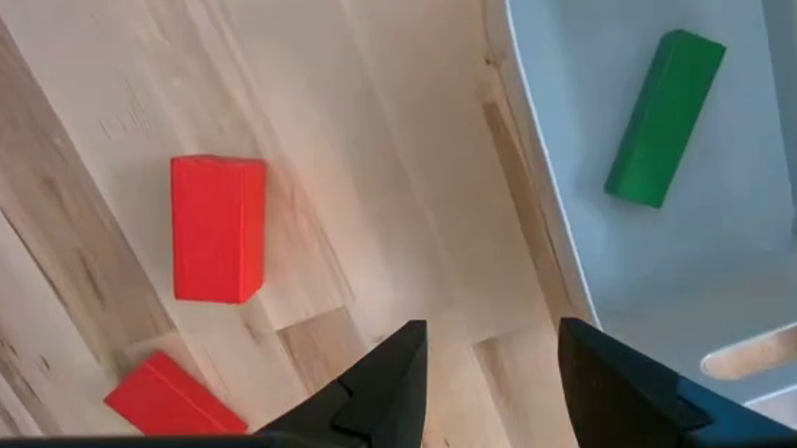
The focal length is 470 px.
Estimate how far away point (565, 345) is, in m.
0.098
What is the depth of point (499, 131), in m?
0.223
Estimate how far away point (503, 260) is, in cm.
23.8
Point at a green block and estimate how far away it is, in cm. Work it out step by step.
Location: (663, 118)
Endpoints: (630, 201), (697, 35)
Size in the image = √((697 − 630)² + (201 − 35)²) = 179 px
Physical size ≈ 7.7 cm
Distance = focal length × physical size ÷ size in the image = 470 × 7.7 ÷ 179 = 20.2 cm
